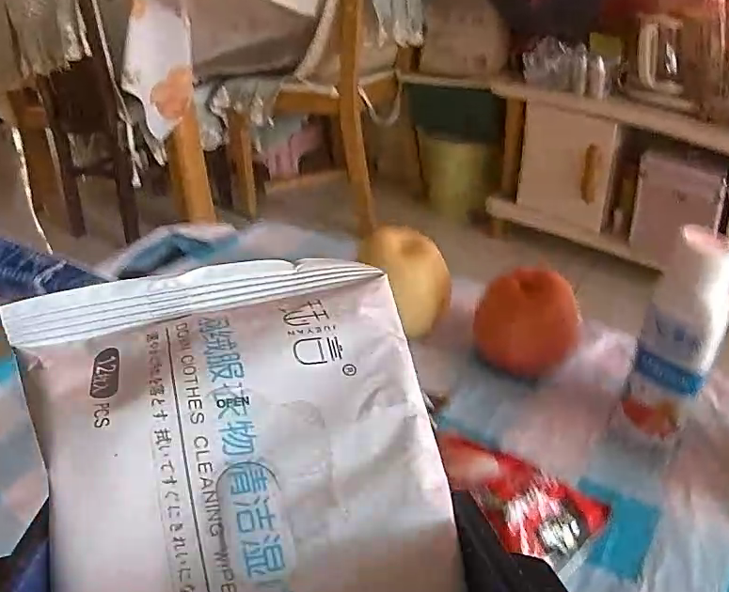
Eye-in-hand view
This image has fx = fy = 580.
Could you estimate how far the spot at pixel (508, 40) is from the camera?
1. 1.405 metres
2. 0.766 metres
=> 1
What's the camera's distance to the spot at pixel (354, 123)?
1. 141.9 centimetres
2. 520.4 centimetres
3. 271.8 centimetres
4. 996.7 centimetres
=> 1
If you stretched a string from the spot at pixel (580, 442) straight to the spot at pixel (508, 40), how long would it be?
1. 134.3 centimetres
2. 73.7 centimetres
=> 1
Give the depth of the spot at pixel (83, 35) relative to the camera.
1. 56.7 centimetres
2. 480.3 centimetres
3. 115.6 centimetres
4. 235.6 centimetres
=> 3
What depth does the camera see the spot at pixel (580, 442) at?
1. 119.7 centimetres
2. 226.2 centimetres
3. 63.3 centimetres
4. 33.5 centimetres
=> 4
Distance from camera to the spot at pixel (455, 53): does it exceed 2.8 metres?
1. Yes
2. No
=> 2
